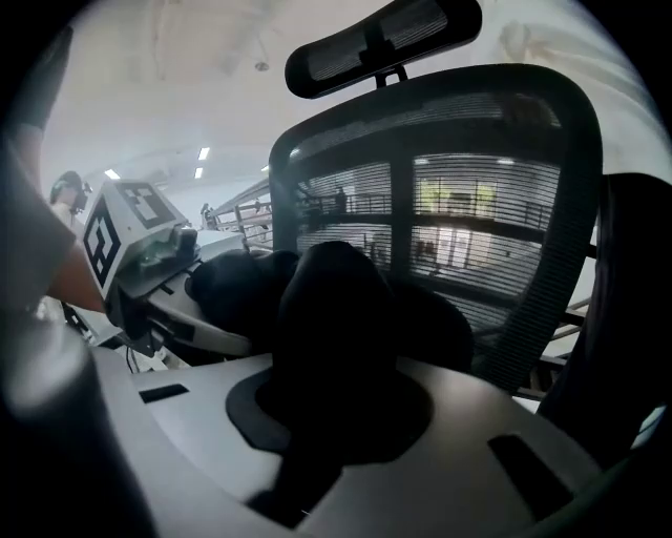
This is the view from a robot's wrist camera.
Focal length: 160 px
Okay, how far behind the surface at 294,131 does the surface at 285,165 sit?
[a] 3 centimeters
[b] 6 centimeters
b
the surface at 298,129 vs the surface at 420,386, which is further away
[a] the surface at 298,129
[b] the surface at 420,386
a
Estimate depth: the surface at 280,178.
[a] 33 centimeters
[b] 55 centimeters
a
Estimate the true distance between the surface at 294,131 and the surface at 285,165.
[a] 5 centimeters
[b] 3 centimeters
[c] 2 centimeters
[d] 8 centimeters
d
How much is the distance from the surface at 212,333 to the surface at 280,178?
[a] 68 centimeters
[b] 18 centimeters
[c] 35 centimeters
c
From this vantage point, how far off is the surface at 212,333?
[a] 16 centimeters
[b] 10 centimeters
b
